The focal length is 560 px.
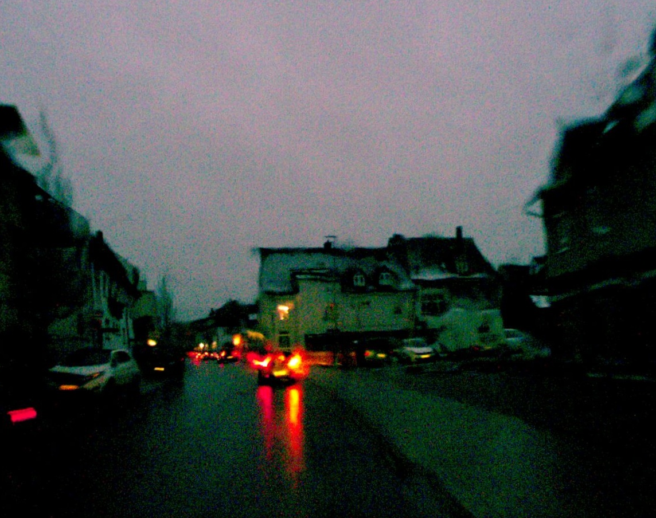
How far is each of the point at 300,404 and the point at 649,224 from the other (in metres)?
14.1

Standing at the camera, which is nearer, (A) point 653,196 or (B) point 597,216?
(A) point 653,196

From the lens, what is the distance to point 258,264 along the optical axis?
193 feet

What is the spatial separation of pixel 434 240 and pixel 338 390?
51.3 meters

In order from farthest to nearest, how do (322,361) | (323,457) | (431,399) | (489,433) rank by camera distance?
1. (322,361)
2. (431,399)
3. (489,433)
4. (323,457)

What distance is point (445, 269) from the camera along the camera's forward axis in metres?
61.7

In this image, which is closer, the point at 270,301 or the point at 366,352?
the point at 366,352

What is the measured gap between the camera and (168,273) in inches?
1550

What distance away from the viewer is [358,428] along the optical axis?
984 centimetres

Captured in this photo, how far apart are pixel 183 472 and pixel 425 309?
54627 millimetres

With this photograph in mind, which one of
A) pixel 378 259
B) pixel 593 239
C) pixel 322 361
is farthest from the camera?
pixel 378 259

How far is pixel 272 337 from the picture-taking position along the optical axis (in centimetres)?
6465

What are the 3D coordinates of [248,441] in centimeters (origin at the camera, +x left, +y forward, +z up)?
(128, 864, -289)

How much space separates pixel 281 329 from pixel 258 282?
31.4ft

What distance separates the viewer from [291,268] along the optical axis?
192 feet

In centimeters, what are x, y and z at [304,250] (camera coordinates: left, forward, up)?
(261, 6150, 89)

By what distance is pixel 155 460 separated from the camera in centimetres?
732

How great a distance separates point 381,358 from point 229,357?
28782 millimetres

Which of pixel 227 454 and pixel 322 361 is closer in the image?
pixel 227 454

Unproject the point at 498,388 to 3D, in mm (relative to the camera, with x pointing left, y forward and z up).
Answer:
(-4806, 15413, -3588)

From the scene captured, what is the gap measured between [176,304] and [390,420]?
31.1 metres

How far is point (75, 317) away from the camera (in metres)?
29.4

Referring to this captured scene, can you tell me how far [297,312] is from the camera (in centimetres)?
5538
